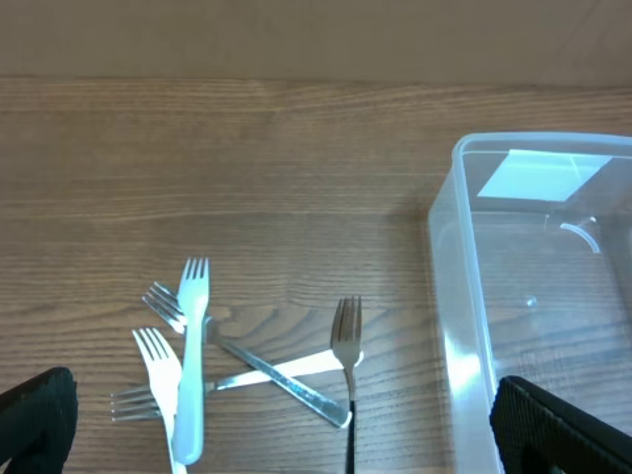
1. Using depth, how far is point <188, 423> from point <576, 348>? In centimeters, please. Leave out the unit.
31.7
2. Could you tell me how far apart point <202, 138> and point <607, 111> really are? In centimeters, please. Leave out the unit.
43.9
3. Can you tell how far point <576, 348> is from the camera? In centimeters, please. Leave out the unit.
36.6
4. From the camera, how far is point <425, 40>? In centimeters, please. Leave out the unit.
43.0
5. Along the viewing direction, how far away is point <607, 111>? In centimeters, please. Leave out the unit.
48.5
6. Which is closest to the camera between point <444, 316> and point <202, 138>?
point <444, 316>
